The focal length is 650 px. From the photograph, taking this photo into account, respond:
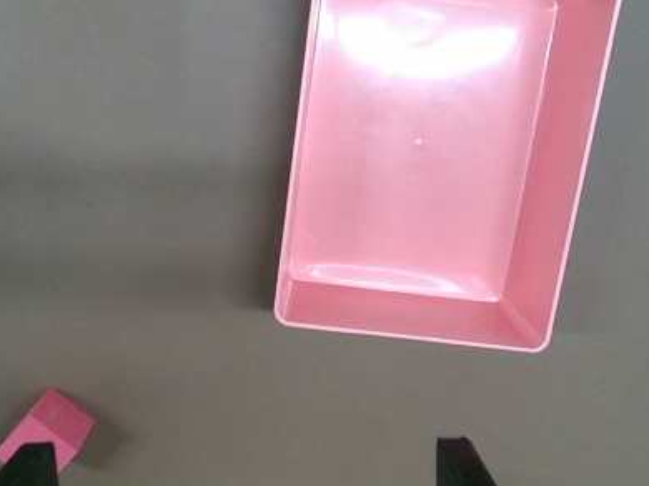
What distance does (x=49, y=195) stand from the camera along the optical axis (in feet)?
2.040

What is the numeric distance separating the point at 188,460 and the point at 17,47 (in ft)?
1.511

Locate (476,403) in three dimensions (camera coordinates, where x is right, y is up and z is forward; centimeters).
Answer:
(16.1, -17.0, 70.1)

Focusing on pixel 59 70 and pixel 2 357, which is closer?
pixel 59 70

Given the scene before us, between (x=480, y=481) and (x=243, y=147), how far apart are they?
0.520m

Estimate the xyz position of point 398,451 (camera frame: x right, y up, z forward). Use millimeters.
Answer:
(79, -226, 712)

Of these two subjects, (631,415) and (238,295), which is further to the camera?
(631,415)

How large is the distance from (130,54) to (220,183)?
14.9 centimetres

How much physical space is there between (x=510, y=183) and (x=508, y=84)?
0.096 meters

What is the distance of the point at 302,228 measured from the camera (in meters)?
0.643

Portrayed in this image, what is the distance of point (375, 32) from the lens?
1.948ft

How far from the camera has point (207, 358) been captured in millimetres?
675

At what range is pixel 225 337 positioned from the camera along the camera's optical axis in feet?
2.196

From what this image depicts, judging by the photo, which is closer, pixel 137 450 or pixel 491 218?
pixel 491 218

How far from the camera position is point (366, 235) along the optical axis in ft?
2.125

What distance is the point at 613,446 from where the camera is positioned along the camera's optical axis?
2.366ft

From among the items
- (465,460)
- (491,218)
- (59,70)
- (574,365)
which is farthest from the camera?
(574,365)

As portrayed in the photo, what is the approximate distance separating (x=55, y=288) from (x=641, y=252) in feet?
1.953

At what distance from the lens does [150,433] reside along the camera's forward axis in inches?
27.36

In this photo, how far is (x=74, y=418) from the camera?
2.169 feet

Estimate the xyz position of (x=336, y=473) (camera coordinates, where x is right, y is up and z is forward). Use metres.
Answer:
(0.013, -0.251, 0.716)

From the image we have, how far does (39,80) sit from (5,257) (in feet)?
0.598

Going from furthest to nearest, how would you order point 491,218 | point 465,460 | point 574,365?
point 574,365, point 491,218, point 465,460
